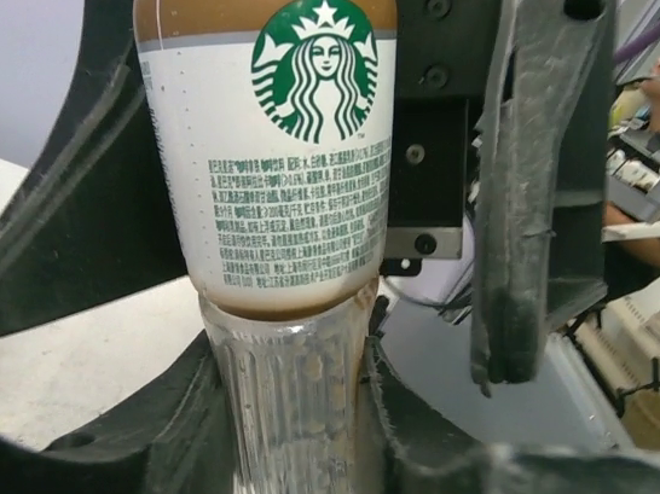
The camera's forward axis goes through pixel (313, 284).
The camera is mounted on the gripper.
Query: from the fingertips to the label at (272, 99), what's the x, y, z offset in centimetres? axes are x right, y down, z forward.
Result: (-0.2, -4.7, -6.4)
